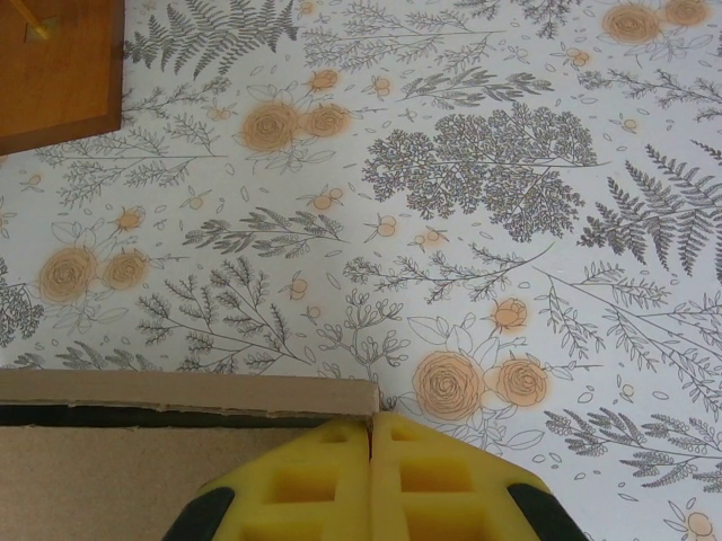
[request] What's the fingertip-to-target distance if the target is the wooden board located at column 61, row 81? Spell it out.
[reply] three hundred eighty-three millimetres
